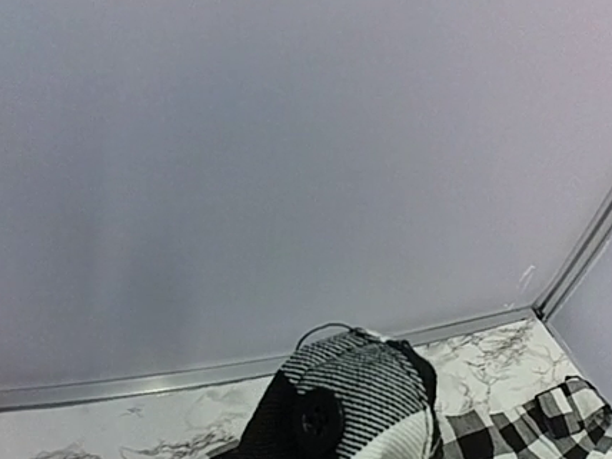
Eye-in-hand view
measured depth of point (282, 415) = 8.9 cm
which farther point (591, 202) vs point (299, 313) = point (591, 202)
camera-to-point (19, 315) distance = 39.3 cm
